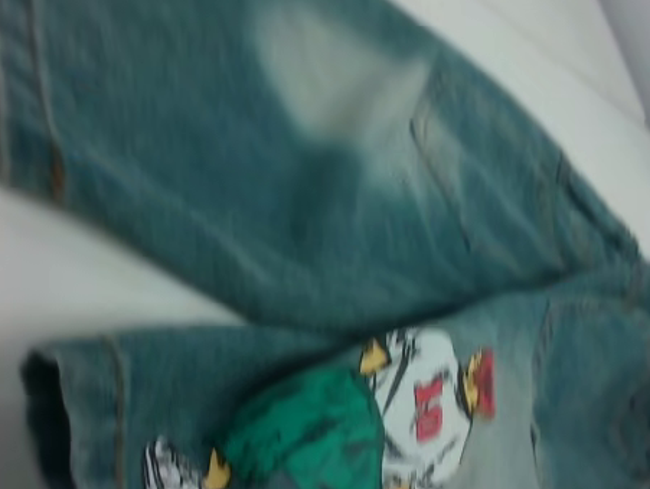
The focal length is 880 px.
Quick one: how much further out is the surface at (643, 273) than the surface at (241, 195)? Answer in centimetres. About 20.7 cm
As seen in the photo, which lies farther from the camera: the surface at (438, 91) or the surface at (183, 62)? The surface at (438, 91)
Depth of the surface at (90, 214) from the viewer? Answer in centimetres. About 23.7 cm
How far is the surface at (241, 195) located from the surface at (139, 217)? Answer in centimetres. About 6.0 cm
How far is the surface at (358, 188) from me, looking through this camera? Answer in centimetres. About 36.8 cm
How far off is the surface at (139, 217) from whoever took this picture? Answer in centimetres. About 24.8 cm
